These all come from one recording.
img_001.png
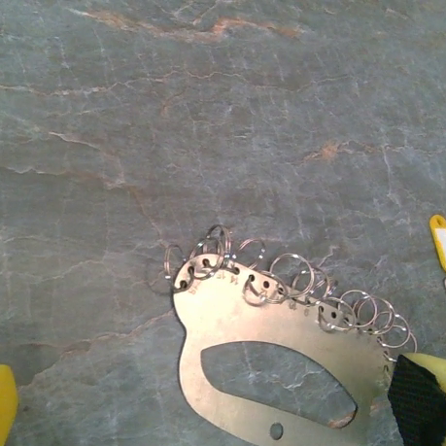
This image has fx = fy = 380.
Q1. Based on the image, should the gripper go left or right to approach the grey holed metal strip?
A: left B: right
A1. B: right

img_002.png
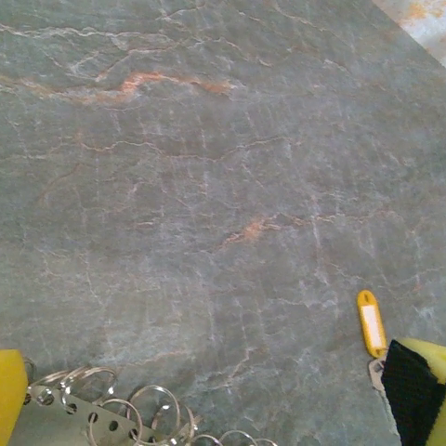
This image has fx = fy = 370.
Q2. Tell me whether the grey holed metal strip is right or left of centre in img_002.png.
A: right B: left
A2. B: left

